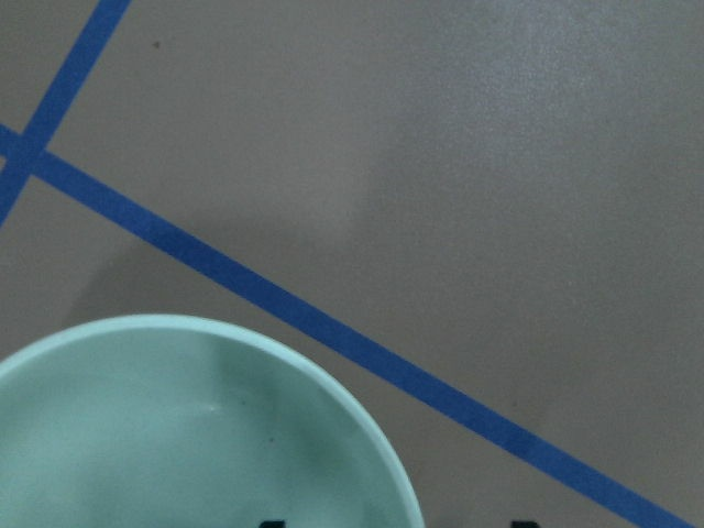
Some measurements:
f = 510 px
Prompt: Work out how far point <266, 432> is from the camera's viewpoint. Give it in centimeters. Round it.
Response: Point <266, 432> sits about 17 centimeters away.

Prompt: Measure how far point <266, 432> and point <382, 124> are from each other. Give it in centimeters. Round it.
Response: That's roughly 11 centimeters.

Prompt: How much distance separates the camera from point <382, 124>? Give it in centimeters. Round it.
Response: 18 centimeters.

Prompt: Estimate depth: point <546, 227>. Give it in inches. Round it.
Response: 7 inches, roughly.

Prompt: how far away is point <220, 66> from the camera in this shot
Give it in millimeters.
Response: It's 177 millimeters away.

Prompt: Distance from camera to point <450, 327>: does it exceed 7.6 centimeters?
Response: yes

